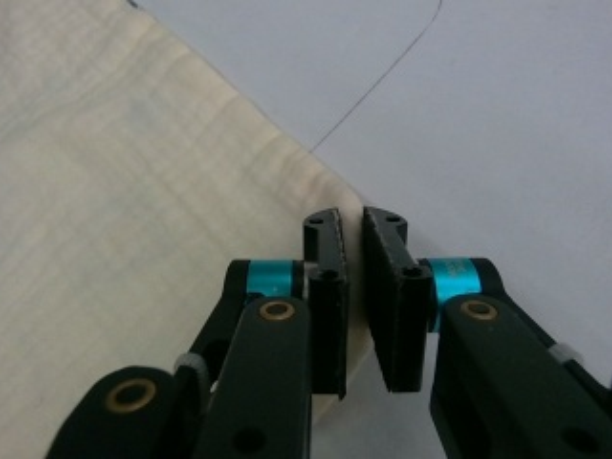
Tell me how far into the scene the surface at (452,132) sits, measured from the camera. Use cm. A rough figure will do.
13 cm
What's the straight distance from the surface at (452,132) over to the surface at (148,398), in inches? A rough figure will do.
4 in
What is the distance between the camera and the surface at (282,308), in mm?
72 mm
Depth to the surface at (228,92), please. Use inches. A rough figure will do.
6 in
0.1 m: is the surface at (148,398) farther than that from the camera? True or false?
false
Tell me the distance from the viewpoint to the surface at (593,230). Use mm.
108 mm
